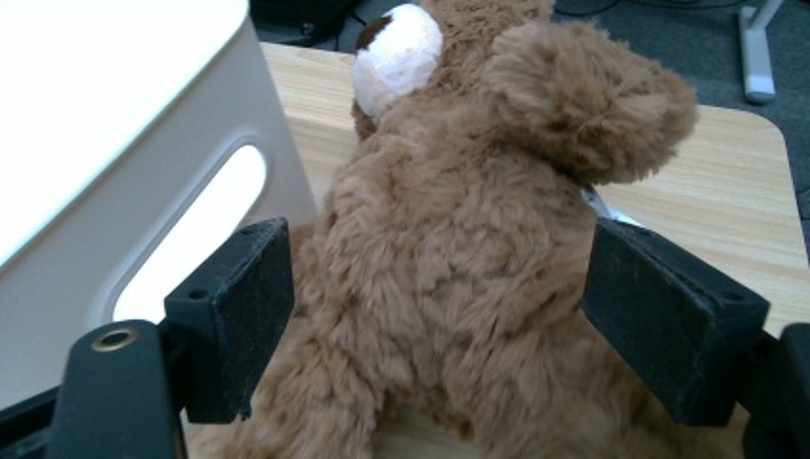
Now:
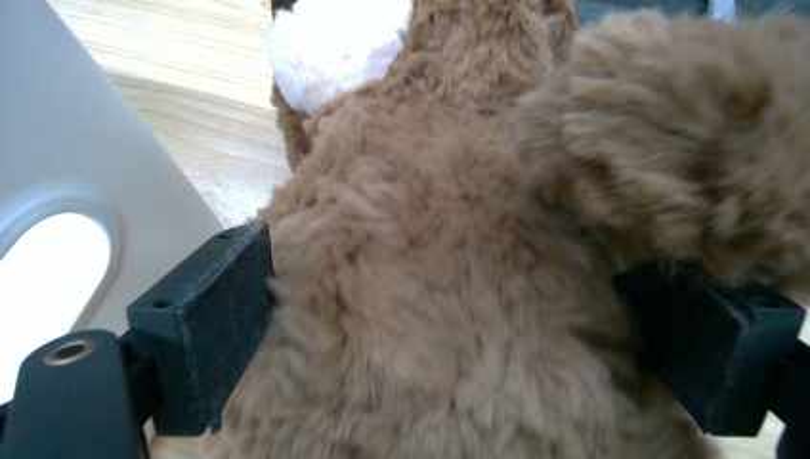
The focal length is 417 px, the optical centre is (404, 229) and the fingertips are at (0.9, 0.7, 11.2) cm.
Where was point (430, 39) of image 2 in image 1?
[454, 59]
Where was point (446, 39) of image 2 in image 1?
[464, 58]
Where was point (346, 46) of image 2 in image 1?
[401, 67]
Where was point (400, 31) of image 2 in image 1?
[434, 55]
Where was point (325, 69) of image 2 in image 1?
[387, 83]
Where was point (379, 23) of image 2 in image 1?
[421, 51]
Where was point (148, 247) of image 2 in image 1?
[284, 183]
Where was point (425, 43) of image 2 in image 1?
[450, 61]
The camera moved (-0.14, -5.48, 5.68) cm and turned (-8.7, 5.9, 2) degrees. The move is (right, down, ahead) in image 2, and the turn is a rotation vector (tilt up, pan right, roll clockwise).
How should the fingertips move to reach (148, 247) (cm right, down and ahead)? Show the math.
In image 1: (284, 183)
Lens distortion: small
Corrected for the turn = (284, 183) rotated by (8.7, -5.9, -2) degrees = (229, 120)
Parallax in y = 120 - 247 = -127 px
Pixels from centre = 120 - 229 = -109 px
Depth = (focal length * move down - pixels from centre * move ahead) / parallax = (417 * (-5.48) - (-109) * 5.68) / (-127) = (-2285.16 - (-619.12)) / (-127) = -1666.04 / (-127) = 13.1 cm
Right of the camera = (x - centre x) * depth / focal length = (148 - 404) * 13.1 / 417 = -8.0 cm
Down from the camera = (y - centre y) * depth / focal length = (247 - 229) * 13.1 / 417 = 0.6 cm
Offset = (right, down, depth) - fingertips = (-8.0, 0.6, 13.1) - (0.9, 0.7, 11.2) = (-8.9, -0.1, 1.9) cm
Is that point where the fingertips would close? no
